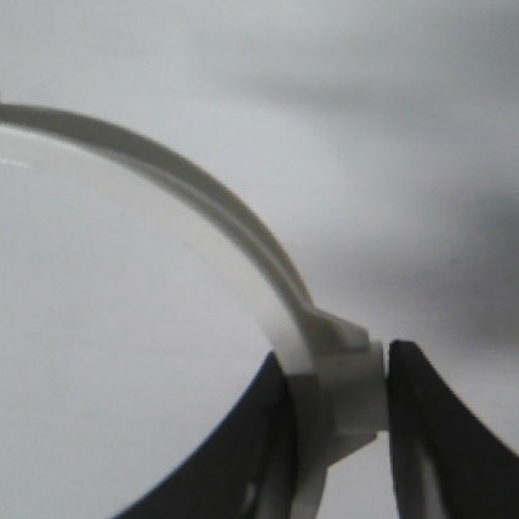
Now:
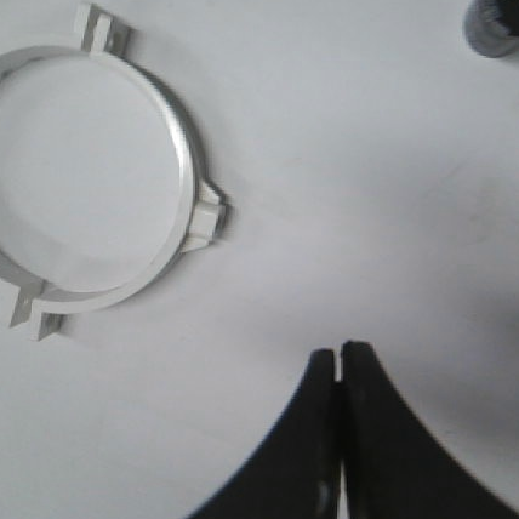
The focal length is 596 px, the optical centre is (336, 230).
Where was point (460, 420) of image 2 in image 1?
[453, 234]
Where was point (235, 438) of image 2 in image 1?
[199, 341]
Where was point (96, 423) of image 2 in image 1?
[46, 372]
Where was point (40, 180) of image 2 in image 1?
out of view
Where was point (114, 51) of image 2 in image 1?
out of view
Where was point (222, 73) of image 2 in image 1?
out of view
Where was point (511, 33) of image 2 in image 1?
out of view
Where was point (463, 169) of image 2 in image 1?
out of view
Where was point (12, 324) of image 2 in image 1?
out of view
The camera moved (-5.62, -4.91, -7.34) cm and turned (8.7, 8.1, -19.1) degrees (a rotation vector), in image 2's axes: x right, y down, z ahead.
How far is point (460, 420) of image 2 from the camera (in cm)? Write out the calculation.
Match in image 1: (453, 234)
Lens distortion: small
Corrected for the turn = (453, 234) rotated by (-8.7, -8.1, 19.1) degrees = (347, 347)
Parallax in x = 347 − 460 = -113 px
Pixels from centre = 347 − 336 = 11 px
Depth = (focal length × move right − pixels from centre × move ahead) / parallax = (596 × (-5.62) − 11 × (-7.34)) / (-113) = (-3349.52 − (-80.74)) / (-113) = -3268.78 / (-113) = 28.9 cm
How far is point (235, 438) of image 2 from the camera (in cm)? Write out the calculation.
Match in image 1: (199, 341)
Lens distortion: small
Corrected for the turn = (199, 341) rotated by (-8.7, -8.1, 19.1) degrees = (54, 373)
Parallax in x = 54 − 235 = -181 px
Pixels from centre = 54 − 336 = -282 px
Depth = (focal length × move right − pixels from centre × move ahead) / parallax = (596 × (-5.62) − (-282) × (-7.34)) / (-181) = (-3349.52 − 2069.88) / (-181) = -5419.4 / (-181) = 29.9 cm
